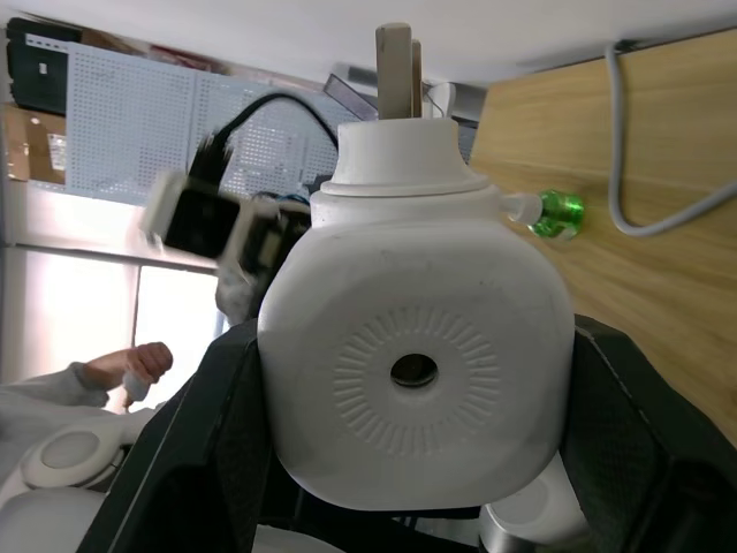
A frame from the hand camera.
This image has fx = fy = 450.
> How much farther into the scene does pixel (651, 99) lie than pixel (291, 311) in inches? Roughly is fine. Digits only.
11
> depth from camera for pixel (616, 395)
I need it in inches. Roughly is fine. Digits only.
3
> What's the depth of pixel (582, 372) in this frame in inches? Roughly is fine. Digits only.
3
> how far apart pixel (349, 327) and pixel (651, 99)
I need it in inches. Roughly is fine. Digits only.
16
